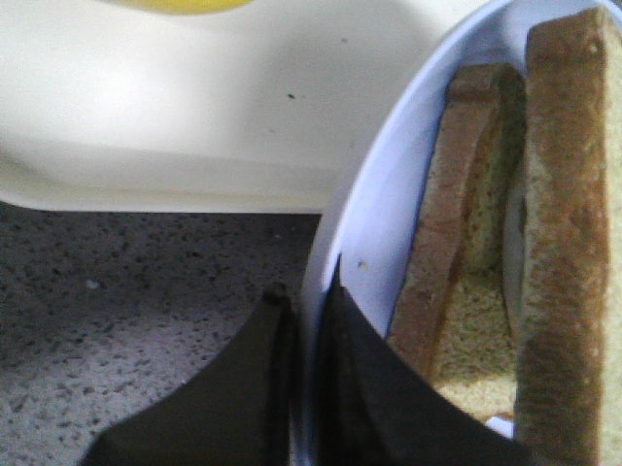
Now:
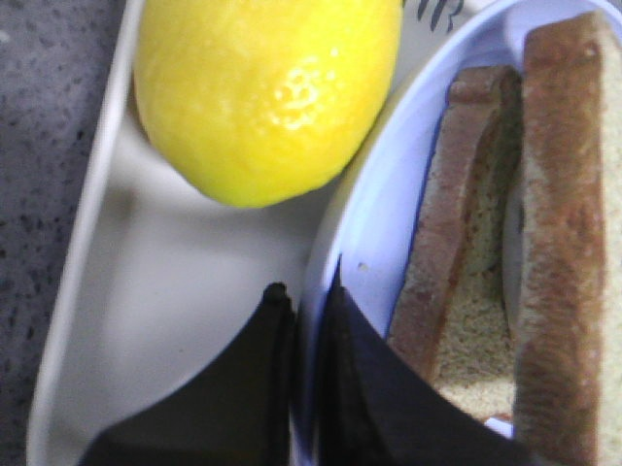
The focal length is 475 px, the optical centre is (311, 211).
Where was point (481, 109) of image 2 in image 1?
moved
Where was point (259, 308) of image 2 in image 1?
on the gripper
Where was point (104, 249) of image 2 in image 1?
out of view
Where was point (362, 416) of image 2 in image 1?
on the gripper
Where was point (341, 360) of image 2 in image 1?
on the gripper
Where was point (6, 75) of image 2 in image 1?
out of view
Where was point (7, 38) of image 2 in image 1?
out of view
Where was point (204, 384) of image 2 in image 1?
on the gripper
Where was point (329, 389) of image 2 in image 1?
on the gripper
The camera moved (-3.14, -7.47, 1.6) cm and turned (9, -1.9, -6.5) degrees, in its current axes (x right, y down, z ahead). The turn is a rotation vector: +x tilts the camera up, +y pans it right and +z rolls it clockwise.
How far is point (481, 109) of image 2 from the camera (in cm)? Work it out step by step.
Same point in image 1: it moved, so can't triangulate
Estimated depth ≈ 14.5 cm
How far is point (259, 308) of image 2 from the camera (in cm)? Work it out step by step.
Same point in image 1: it moves with the camera, so can't triangulate
Estimated depth ≈ 10.3 cm
